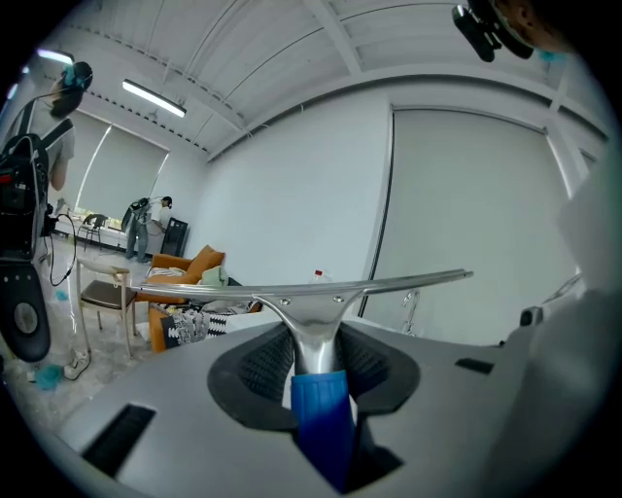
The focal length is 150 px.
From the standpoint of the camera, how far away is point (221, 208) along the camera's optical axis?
187.7 cm

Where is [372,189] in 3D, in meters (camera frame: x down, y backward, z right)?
(-0.340, -0.769, 0.356)

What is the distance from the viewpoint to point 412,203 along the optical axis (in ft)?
2.603

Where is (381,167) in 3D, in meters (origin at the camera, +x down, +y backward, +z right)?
(-0.483, -0.762, 0.425)

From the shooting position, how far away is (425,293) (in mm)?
670

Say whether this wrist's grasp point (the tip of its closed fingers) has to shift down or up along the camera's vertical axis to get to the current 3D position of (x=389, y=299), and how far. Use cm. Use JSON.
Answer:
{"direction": "down", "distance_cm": 24.1}

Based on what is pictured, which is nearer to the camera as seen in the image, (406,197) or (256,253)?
(406,197)

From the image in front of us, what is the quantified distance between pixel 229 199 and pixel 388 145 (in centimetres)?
187.7

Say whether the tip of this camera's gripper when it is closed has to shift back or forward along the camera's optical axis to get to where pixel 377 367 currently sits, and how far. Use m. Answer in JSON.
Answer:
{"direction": "back", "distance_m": 0.053}

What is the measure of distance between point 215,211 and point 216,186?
679mm

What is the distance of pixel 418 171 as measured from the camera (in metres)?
0.796

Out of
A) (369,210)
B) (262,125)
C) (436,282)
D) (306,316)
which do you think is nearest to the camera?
(306,316)

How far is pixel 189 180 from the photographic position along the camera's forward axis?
2783mm

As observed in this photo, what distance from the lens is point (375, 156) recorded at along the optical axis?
0.794 metres

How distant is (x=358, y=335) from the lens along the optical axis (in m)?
0.076

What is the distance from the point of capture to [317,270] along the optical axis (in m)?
0.667

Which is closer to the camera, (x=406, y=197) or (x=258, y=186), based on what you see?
(x=406, y=197)

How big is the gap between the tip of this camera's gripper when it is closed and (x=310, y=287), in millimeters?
24

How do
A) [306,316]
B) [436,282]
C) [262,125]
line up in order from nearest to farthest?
[306,316] → [436,282] → [262,125]

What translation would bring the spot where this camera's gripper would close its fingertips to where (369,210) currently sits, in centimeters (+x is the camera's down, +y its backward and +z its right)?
(-26.1, -64.6, 31.7)

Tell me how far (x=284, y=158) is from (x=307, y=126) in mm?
422

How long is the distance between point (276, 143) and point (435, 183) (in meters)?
1.640

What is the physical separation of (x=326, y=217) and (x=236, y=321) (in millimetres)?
731

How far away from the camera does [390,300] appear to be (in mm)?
764

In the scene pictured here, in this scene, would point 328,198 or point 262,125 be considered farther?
point 262,125

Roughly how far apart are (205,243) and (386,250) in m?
2.337

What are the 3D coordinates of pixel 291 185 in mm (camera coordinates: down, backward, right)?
(-526, -1155, -160)
